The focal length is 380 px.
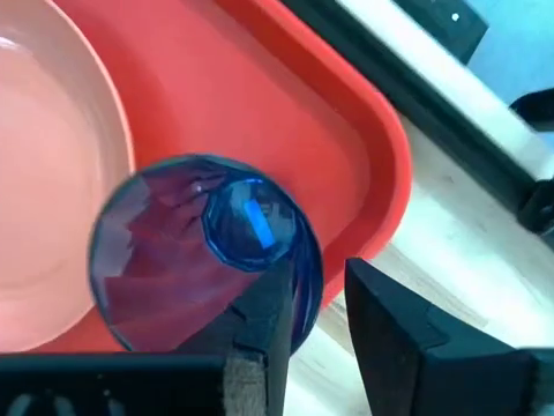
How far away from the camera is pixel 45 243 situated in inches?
10.61

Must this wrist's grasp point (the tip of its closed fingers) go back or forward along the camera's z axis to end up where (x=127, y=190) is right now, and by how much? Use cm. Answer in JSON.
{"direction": "forward", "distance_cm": 3.0}

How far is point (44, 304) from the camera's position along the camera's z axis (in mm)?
255

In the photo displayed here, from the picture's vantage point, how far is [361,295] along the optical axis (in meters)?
0.087

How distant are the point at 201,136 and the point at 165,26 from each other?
0.074m

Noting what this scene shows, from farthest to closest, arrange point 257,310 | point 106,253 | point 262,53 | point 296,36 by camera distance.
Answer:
point 262,53 > point 296,36 > point 106,253 > point 257,310

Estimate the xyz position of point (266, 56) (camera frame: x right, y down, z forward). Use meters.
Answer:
(-0.007, -0.096, 0.237)

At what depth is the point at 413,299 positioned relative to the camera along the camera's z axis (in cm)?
7.7

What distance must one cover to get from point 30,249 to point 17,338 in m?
0.061

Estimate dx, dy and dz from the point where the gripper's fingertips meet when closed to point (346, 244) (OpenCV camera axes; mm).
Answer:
(31, 5, 128)

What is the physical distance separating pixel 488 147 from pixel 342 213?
0.312 feet

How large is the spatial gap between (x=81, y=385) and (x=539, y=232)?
24.0 cm

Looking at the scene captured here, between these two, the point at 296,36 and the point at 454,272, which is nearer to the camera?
the point at 296,36

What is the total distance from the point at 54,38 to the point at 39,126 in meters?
0.062

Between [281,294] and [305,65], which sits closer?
[281,294]

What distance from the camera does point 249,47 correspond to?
0.237 meters

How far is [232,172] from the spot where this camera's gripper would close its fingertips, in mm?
50

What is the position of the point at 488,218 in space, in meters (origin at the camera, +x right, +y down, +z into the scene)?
(0.135, 0.007, 0.235)

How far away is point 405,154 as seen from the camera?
8.48 inches

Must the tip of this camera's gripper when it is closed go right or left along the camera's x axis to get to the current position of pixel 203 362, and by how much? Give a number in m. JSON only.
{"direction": "left", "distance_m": 0.020}

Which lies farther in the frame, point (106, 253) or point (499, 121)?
point (499, 121)

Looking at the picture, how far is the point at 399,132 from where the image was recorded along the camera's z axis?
0.214 meters

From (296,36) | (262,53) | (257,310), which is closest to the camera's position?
(257,310)

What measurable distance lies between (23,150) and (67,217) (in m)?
0.054

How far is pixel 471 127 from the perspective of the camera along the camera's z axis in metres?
0.215

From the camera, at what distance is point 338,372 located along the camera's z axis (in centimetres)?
26.3

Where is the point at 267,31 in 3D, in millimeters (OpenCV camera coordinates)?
(-6, -106, 225)
